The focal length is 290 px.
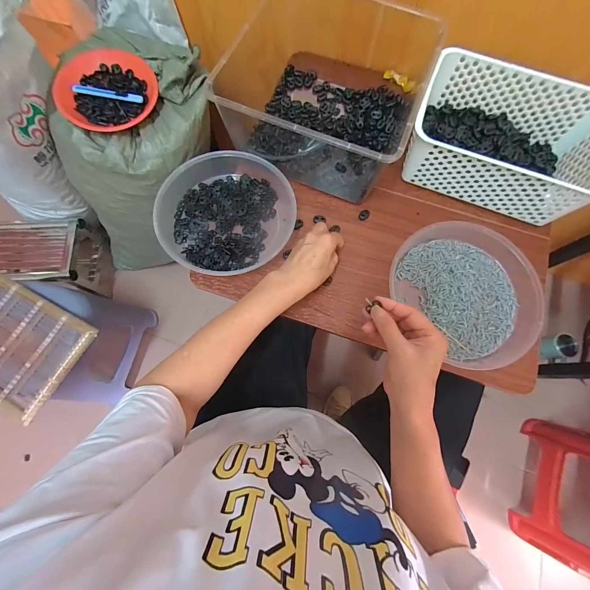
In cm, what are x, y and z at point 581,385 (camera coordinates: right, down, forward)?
(96.2, 30.4, 96.5)

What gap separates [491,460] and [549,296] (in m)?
0.62

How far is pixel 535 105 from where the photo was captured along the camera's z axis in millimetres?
510

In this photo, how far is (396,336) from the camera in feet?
1.03

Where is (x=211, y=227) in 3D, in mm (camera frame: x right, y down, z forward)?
(-146, -119, 503)

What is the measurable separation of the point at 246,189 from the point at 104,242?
0.74m

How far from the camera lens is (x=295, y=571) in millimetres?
185

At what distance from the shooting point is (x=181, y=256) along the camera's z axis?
486mm

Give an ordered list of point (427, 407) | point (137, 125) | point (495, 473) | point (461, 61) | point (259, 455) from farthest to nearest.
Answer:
point (495, 473) → point (137, 125) → point (461, 61) → point (427, 407) → point (259, 455)

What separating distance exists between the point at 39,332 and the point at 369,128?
2.865ft

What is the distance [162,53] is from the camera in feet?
2.04

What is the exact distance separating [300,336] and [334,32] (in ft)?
2.10

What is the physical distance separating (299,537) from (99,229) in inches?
42.61

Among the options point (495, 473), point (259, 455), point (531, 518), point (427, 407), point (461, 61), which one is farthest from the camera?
point (495, 473)

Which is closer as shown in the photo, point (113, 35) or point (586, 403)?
point (113, 35)

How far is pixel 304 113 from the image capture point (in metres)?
0.57

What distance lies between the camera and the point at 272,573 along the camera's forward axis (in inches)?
6.86

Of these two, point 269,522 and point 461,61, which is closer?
point 269,522

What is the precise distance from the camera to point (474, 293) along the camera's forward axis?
0.48 metres

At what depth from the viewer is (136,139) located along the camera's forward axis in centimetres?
61.2

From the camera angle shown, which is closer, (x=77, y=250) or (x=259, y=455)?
(x=259, y=455)

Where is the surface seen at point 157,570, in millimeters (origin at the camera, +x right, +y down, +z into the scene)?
(-79, 158, 164)

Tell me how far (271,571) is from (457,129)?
0.67 metres
